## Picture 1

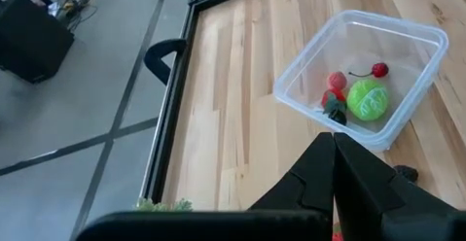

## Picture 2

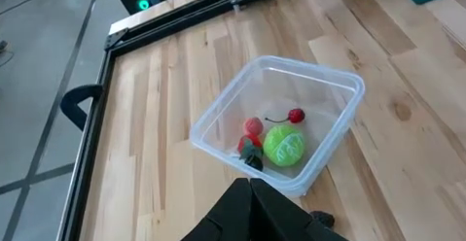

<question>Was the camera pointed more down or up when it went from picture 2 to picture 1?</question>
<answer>down</answer>
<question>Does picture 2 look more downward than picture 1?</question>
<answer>no</answer>
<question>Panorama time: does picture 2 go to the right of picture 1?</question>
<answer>yes</answer>
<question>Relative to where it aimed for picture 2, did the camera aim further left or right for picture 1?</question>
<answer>left</answer>
